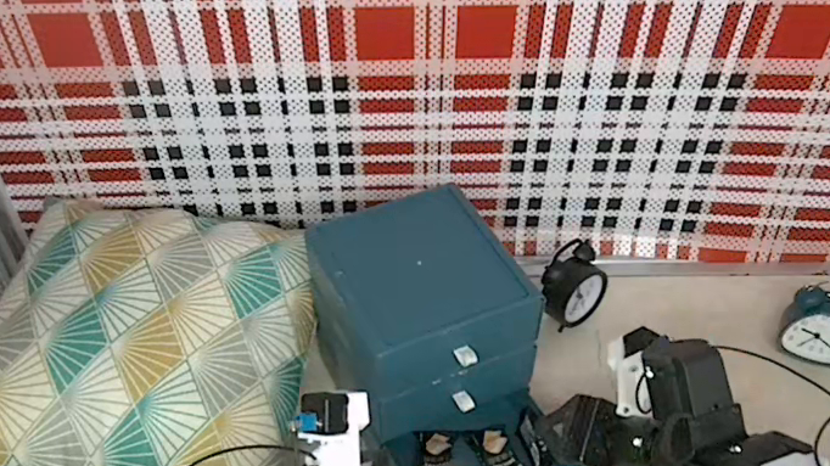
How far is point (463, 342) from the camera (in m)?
0.884
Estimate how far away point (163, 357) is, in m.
0.947
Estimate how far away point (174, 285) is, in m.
0.992
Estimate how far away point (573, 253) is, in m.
1.139
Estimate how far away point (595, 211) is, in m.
1.251
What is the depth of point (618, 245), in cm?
128.2
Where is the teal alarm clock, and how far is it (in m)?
(819, 325), 1.092 m
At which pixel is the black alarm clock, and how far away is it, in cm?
(573, 285), 112.3 cm
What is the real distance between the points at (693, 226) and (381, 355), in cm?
61.2
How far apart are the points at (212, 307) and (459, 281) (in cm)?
28.1
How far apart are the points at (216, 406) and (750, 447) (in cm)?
52.1
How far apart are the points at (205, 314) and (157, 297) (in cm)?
5.6
